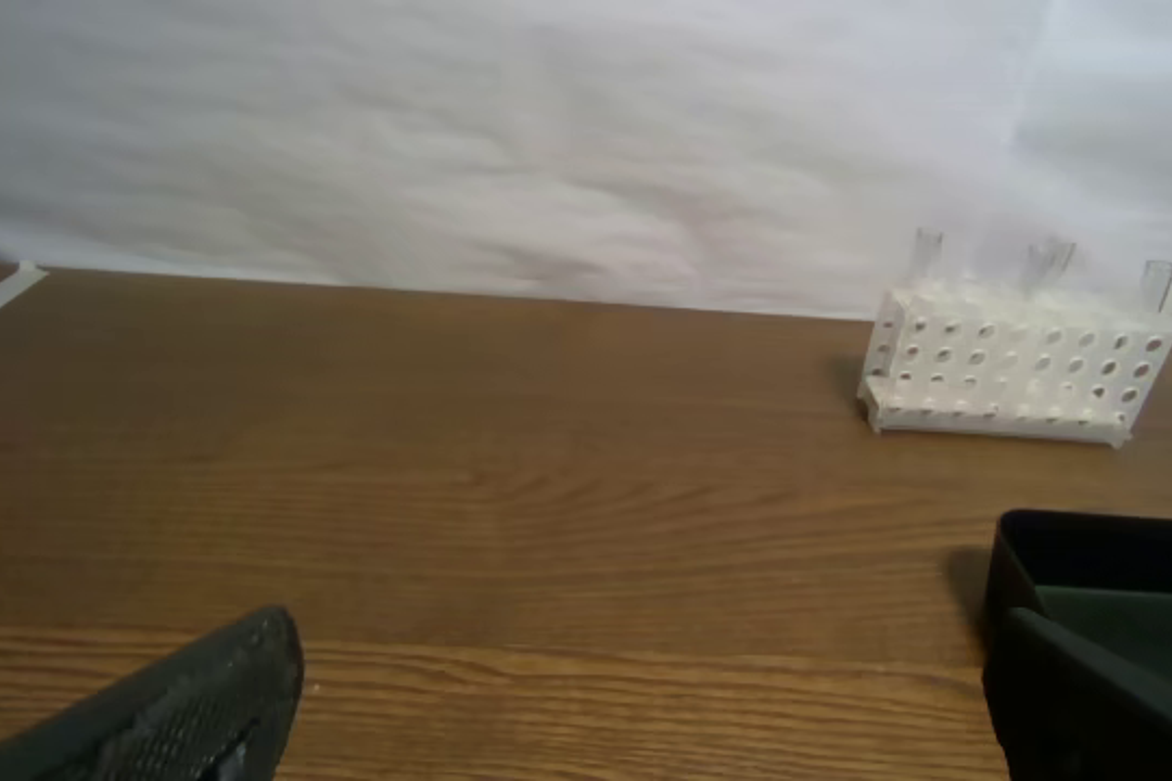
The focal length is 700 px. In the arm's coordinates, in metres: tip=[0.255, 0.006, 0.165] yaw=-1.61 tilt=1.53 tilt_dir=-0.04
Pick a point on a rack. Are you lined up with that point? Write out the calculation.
Rack: at (1014, 374)
Going straight down, the gripper lands: below the picture
Offset right in the picture ≈ 0.243 m
Offset up in the picture ≈ 0.350 m
Picture right, in the arm's axes = (cos(yaw), sin(yaw)) = (cos(-1.61), sin(-1.61)) = (-0.039, -0.999)
Picture up, in the arm's axes = (-sin(yaw), cos(yaw)) = (0.999, -0.039)
Move = offset right * picture right + offset up * picture up = 0.243 * (-0.039, -0.999) + 0.350 * (0.999, -0.039) = (0.340, -0.256) m
Goal = tip + move = (0.255, 0.006) + (0.340, -0.256) = (0.595, -0.250) m
Distance to move = sqrt(0.340^2 + (-0.256)^2) = 0.426 m
Lined up (within 0.02 m)? 0.426 >= 0.02, so no
